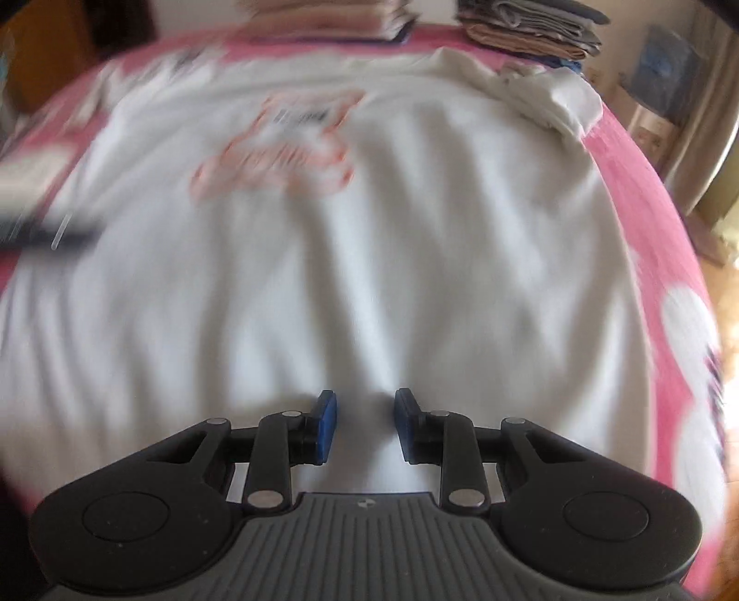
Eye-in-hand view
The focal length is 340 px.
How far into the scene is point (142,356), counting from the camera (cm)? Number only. 17.1
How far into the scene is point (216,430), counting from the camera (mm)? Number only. 84
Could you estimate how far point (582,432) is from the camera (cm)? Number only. 15.3
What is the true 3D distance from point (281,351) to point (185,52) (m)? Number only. 0.746
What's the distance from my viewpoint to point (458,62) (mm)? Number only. 341
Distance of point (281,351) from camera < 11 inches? yes
